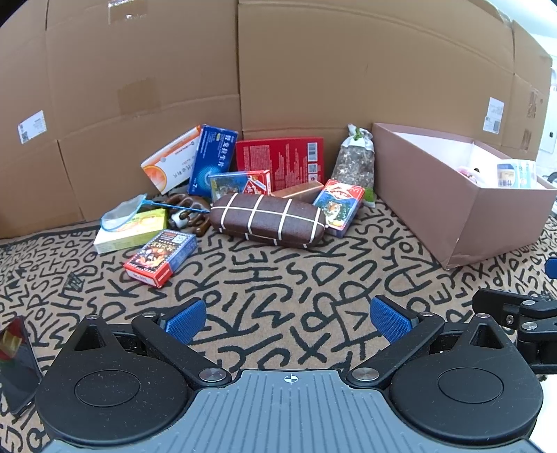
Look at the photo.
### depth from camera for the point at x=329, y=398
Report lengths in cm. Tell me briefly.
The point at x=329, y=398 has a depth from the camera of 5.2 cm.

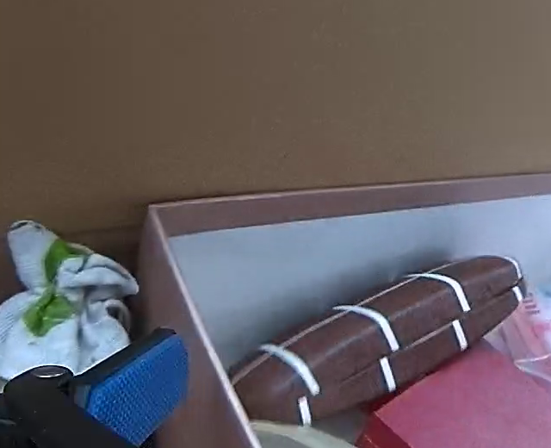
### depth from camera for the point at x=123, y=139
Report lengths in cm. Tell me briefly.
The point at x=123, y=139 has a depth from the camera of 19.5 cm.

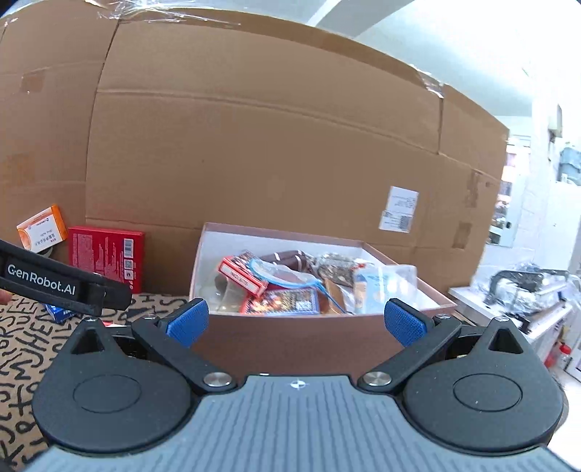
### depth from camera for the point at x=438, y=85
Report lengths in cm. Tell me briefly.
The point at x=438, y=85 has a depth from the camera of 47.2 cm.

